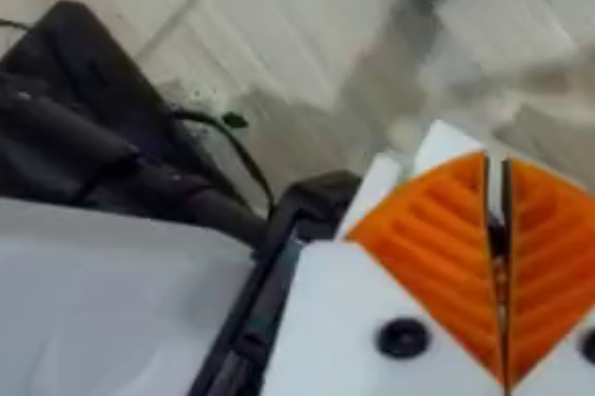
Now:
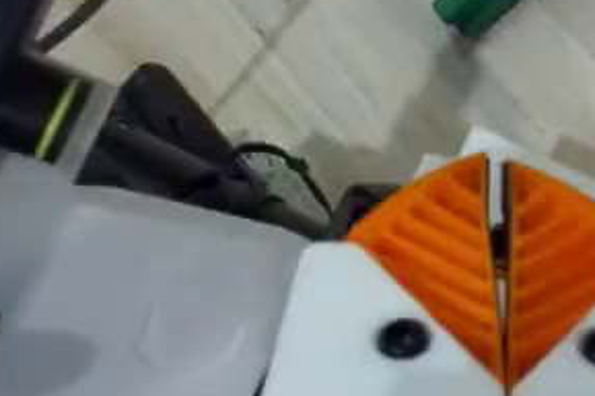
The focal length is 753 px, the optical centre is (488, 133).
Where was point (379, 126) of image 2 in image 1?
[327, 84]
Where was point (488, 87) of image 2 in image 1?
[448, 48]
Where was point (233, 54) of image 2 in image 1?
out of view
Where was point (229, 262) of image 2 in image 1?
[145, 280]
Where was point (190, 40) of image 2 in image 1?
out of view
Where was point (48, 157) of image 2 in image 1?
out of view
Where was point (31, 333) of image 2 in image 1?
out of view
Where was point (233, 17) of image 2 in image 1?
out of view
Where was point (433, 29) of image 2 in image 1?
out of view
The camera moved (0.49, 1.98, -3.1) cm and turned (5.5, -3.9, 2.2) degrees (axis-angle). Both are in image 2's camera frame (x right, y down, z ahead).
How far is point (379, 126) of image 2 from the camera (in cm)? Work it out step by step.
Same point in image 1: (327, 84)
Lens distortion: small
With the camera's turn undone = (327, 84) rotated by (-5.5, 3.9, -2.2) degrees = (380, 162)
Shift in y = 162 - 126 = 36 px
Pixels from centre = 162 - 133 = 29 px
Depth = (focal length × move down - pixels from centre × move ahead) / shift = (753 × 1.98 - 29 × (-3.1)) / 36 = (1490.94 - (-89.9)) / 36 = 1580.84 / 36 = 43.9 cm
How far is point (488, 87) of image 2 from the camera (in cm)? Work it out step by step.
Same point in image 1: (448, 48)
Lens distortion: small
With the camera's turn undone = (448, 48) rotated by (-5.5, 3.9, -2.2) degrees = (498, 121)
Shift in y = 121 - 87 = 34 px
Pixels from centre = 121 - 133 = -12 px
Depth = (focal length × move down - pixels from centre × move ahead) / shift = (753 × 1.98 - (-12) × (-3.1)) / 34 = (1490.94 - 37.2) / 34 = 1453.74 / 34 = 42.8 cm
